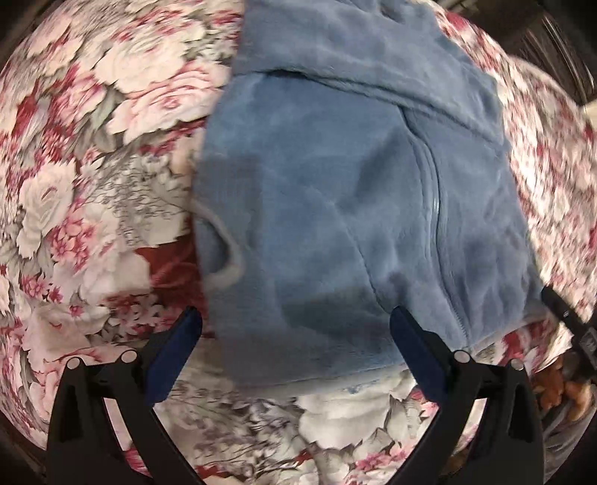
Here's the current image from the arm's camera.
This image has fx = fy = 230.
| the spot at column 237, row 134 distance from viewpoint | 17.5 centimetres. |
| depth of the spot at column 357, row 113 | 20.2 centimetres. |
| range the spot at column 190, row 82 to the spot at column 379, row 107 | 21.1 centimetres. |
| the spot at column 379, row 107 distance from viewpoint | 20.9 centimetres. |
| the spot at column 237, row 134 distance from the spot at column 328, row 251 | 12.7 centimetres. |
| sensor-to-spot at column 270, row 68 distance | 17.7 centimetres. |
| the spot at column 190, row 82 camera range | 17.5 centimetres. |
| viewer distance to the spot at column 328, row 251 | 17.7 centimetres. |
